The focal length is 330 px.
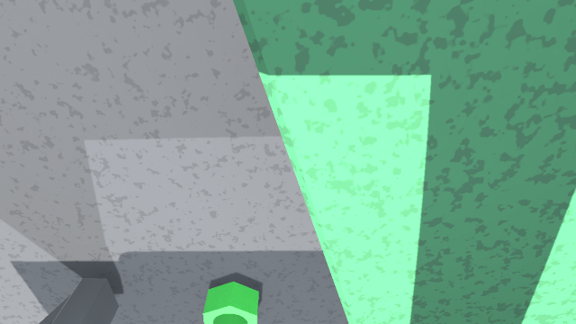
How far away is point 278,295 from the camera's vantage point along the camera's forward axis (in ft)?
0.35

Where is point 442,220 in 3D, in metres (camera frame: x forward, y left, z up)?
(0.041, -0.019, -0.007)

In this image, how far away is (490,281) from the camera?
47 millimetres

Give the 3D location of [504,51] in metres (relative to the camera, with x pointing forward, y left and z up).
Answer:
(0.029, -0.019, 0.010)

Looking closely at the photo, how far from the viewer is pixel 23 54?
0.06m

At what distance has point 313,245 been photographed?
3.71 inches

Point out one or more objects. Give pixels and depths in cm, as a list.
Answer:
- nut [231,302]: 9.7 cm
- sponge [431,150]: 3.5 cm

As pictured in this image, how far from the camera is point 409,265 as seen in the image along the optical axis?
1.78 inches

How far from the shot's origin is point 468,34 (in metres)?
0.03

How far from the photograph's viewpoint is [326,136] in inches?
1.33

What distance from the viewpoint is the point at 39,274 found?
101 millimetres
